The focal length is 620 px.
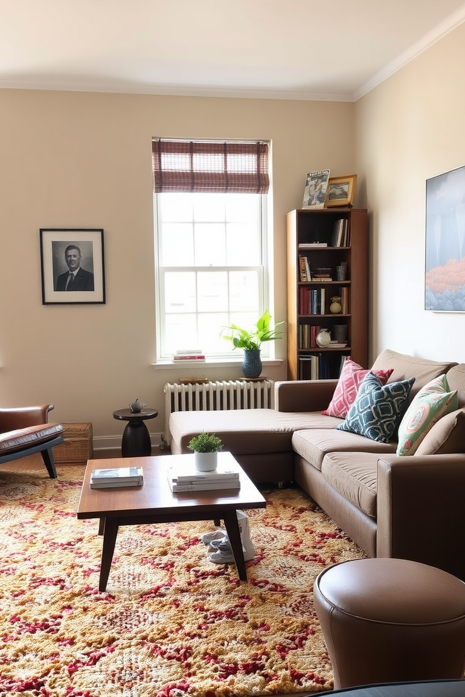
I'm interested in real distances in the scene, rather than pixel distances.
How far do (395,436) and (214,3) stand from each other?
2767 mm

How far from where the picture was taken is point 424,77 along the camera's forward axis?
4367 millimetres

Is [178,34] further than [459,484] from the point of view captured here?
Yes

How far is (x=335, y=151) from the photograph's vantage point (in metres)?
5.55

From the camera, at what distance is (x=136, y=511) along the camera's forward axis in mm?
2563

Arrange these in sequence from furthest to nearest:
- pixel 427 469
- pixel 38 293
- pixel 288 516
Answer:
pixel 38 293 → pixel 288 516 → pixel 427 469

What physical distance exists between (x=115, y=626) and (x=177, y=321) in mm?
3366

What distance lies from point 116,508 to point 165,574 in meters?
0.46

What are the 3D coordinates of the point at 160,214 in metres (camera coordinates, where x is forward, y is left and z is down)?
(5.37, 0.63, -1.16)

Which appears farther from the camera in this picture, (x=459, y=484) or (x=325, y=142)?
(x=325, y=142)

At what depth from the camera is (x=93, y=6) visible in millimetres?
3649

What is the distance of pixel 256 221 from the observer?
5.57 m

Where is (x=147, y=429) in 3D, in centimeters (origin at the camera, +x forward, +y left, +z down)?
(495, 68, 64)

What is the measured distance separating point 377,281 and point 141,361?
2.09m

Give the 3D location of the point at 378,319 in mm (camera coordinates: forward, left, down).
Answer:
(5218, -1208, -243)

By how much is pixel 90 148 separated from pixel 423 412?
349 centimetres

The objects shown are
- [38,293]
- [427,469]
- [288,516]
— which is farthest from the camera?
[38,293]

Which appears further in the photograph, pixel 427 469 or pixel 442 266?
pixel 442 266

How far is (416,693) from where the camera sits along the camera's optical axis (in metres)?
1.13

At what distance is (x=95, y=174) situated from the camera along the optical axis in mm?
5117

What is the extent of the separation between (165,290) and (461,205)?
2.54 metres

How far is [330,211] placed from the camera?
5.17 m

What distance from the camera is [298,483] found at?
13.1 feet
